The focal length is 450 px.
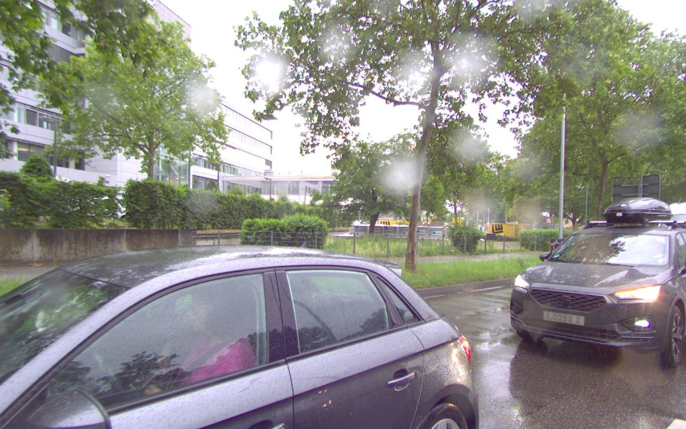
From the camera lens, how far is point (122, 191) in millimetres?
17046

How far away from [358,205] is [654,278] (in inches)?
1114

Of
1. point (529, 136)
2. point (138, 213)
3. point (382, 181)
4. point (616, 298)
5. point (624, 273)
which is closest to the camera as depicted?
point (616, 298)

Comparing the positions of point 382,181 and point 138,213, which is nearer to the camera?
point 138,213

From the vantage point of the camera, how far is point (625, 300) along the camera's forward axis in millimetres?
5110

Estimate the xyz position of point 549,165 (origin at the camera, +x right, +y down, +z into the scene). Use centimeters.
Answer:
(1264, -289, 2806)

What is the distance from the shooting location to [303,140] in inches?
552

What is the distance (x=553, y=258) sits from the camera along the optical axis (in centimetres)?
679

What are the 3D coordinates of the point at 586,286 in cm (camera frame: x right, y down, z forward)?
(282, 81, 529)

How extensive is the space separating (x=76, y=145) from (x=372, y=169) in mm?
19908

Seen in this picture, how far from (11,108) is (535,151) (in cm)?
2432

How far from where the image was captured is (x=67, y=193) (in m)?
15.4

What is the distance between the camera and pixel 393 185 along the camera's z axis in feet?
108

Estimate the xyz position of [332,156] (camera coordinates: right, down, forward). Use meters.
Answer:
(-0.37, -1.91, 15.45)

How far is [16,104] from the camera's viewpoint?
29.5 ft

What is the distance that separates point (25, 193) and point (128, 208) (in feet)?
11.0

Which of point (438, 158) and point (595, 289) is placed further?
point (438, 158)

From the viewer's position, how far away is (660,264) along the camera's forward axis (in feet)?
18.6

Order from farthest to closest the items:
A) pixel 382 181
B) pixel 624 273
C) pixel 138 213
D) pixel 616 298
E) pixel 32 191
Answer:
pixel 382 181 > pixel 138 213 > pixel 32 191 > pixel 624 273 > pixel 616 298

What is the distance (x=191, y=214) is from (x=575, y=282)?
707 inches

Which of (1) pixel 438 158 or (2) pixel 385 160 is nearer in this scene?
(1) pixel 438 158

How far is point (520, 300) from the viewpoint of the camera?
5.94 m

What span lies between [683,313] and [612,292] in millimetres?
1018
